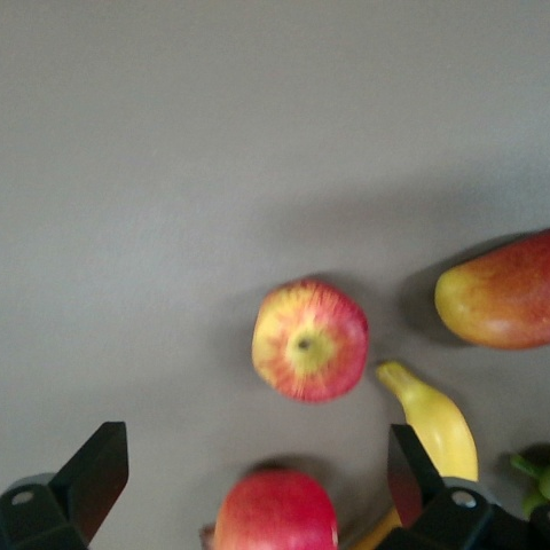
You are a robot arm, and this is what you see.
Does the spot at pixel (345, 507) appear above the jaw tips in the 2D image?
No
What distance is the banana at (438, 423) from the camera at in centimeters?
28 centimetres
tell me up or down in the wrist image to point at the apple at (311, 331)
Up
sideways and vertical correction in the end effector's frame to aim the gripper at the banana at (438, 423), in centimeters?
Right 11 centimetres; down 4 centimetres
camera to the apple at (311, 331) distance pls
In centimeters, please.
25 centimetres
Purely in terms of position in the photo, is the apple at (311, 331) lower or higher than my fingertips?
Higher
